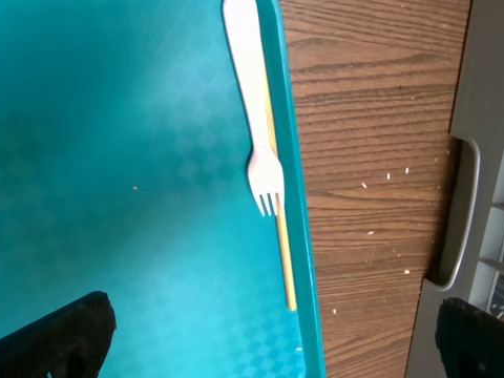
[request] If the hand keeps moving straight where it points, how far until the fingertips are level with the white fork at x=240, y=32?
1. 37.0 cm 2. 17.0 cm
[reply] 2
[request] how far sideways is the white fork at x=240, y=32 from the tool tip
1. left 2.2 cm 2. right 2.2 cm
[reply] 1
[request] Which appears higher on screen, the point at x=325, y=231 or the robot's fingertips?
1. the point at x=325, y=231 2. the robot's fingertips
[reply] 1
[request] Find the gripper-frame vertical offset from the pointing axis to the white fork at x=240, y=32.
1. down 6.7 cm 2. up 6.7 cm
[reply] 2
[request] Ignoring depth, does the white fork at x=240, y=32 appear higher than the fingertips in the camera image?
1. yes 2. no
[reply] 1
